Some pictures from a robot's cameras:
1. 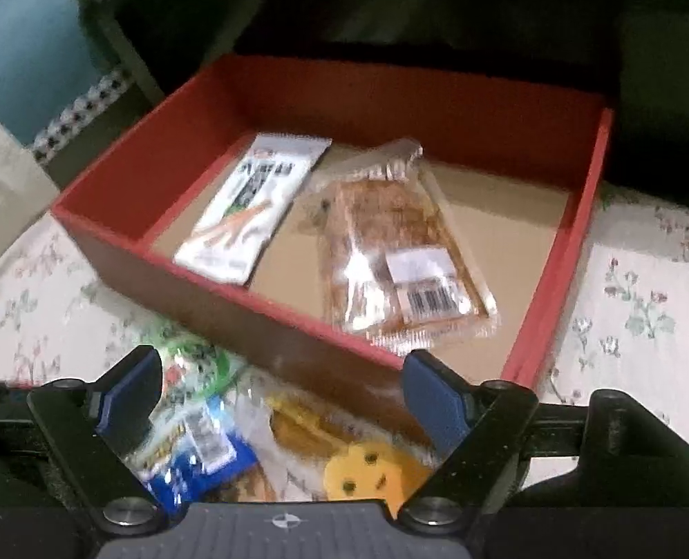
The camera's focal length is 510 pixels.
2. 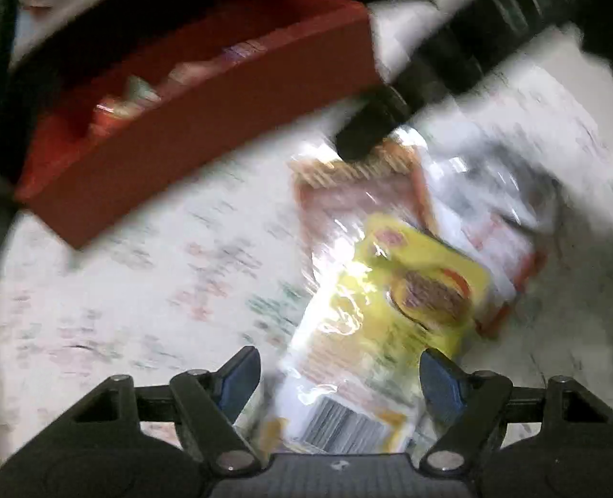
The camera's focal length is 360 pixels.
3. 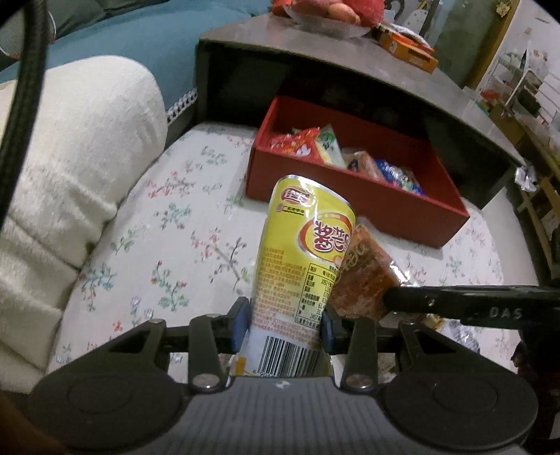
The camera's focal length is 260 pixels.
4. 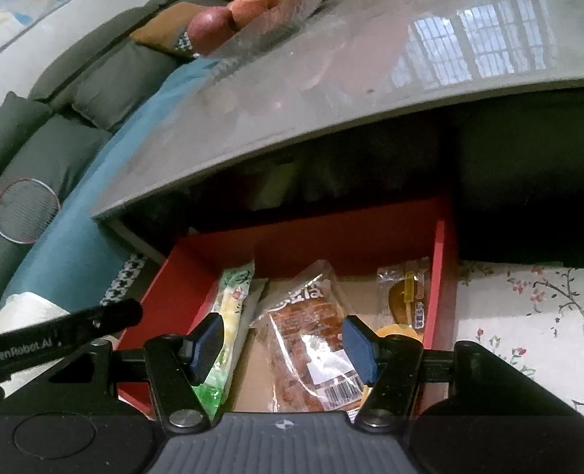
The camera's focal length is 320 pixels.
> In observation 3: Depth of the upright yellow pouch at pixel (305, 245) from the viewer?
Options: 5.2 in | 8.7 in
5.2 in
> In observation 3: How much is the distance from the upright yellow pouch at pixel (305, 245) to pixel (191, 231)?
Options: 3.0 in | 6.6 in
6.6 in
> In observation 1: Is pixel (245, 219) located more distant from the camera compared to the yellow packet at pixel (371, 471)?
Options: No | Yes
Yes
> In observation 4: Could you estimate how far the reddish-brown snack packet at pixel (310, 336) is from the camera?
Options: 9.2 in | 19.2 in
9.2 in
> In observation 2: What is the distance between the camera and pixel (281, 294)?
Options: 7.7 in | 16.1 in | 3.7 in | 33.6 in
7.7 in
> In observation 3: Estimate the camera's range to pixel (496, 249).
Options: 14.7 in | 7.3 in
14.7 in
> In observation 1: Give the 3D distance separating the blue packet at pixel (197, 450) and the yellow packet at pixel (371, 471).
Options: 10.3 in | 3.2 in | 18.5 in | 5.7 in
3.2 in
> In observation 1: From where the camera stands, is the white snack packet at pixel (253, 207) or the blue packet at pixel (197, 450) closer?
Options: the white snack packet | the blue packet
the blue packet
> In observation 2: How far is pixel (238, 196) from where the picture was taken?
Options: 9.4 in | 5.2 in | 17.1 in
9.4 in
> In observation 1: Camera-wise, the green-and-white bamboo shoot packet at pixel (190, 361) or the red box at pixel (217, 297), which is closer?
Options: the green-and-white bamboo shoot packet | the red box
the red box
